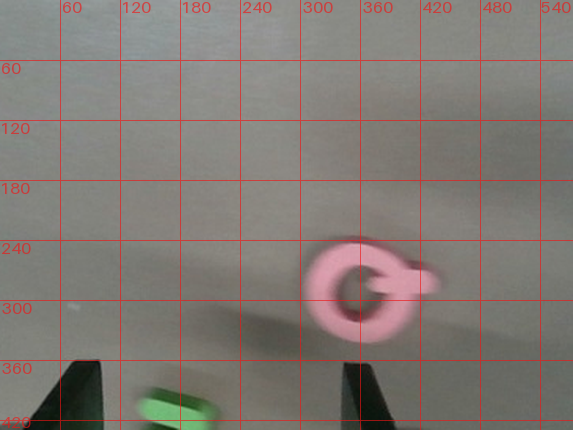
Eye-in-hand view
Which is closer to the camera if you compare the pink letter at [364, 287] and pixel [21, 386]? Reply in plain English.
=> Looking at the pink letter at [364, 287] and pixel [21, 386], what sits nearer the lens is the pink letter at [364, 287].
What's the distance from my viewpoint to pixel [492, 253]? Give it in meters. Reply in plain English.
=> Measured from the camera, pixel [492, 253] is 0.192 m away.
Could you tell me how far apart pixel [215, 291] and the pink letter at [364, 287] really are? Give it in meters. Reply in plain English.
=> The distance from pixel [215, 291] to the pink letter at [364, 287] is 0.050 m.
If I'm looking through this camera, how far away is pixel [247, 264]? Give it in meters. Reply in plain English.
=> The picture puts pixel [247, 264] at a depth of 0.205 m.
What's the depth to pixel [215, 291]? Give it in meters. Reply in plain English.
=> The z-distance from the camera to pixel [215, 291] is 0.209 m.
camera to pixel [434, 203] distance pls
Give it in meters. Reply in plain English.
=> Along the camera's viewing axis, pixel [434, 203] is 0.191 m out.
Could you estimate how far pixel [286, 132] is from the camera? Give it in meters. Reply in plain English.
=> Along the camera's viewing axis, pixel [286, 132] is 0.194 m out.
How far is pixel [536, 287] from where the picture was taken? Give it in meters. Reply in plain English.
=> Pixel [536, 287] is at a depth of 0.192 m.
